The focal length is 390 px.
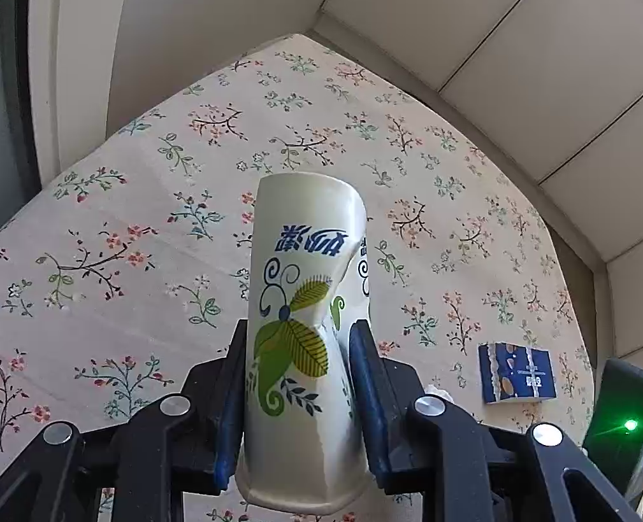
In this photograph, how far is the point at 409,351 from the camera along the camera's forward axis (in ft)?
1.012

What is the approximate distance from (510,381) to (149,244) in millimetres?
323

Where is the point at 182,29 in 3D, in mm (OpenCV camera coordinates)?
(-195, -325, 461)

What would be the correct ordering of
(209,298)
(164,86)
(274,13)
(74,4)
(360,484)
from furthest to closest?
1. (274,13)
2. (164,86)
3. (209,298)
4. (74,4)
5. (360,484)

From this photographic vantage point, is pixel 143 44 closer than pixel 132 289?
No

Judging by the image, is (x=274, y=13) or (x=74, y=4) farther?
(x=274, y=13)

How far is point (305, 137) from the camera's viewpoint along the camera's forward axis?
36.0cm

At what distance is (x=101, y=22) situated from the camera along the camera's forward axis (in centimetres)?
18.4

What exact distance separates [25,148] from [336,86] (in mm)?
335

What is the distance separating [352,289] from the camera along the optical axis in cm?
10.6

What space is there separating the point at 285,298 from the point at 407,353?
9.26 inches

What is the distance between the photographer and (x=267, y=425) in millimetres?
85

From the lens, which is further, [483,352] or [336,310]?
[483,352]

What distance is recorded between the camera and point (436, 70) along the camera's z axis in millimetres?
921

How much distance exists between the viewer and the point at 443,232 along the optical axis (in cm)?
38.7

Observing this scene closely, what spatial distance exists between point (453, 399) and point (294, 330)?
26.7cm

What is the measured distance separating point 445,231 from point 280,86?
22.9cm

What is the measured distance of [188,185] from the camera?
10.94 inches

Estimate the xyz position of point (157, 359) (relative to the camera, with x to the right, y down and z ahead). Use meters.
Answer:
(-0.098, 0.060, 0.218)

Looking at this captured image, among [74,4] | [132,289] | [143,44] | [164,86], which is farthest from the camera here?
[164,86]

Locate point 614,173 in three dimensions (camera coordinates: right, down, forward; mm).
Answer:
(836, -232, 872)

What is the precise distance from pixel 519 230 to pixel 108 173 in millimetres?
468

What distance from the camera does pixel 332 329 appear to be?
9.6 cm
